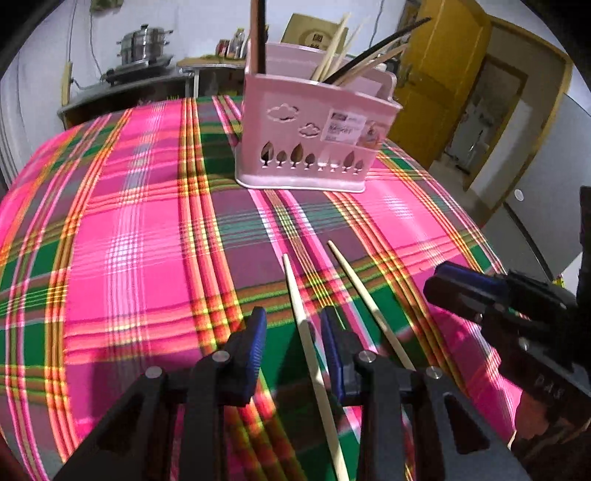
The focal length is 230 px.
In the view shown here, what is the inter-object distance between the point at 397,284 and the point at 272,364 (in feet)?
0.387

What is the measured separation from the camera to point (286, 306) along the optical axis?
145mm

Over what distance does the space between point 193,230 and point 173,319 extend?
0.073 m

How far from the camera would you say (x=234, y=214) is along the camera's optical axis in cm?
18.4

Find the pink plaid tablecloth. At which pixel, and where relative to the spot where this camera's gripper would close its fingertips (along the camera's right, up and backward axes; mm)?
[148,229], offset (-116, 54, -26)

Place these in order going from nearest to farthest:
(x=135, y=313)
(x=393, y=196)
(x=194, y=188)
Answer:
1. (x=135, y=313)
2. (x=194, y=188)
3. (x=393, y=196)

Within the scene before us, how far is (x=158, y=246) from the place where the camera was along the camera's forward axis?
150 mm

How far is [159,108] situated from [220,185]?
31.9 centimetres

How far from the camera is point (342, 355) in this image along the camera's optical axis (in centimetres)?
8.1

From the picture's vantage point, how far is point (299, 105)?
155mm

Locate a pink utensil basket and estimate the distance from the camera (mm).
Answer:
[314, 148], 194 mm

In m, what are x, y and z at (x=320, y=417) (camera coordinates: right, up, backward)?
(0.016, -0.093, -0.105)

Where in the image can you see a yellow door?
(436, 81)

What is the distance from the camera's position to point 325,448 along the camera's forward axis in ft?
0.305

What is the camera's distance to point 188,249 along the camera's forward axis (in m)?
0.154

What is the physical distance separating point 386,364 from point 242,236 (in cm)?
13.4

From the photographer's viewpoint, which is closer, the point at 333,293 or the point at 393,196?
the point at 333,293

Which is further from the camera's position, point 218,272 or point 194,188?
point 194,188

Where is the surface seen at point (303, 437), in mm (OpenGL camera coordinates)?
(6, -101, -96)

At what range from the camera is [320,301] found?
0.151 metres
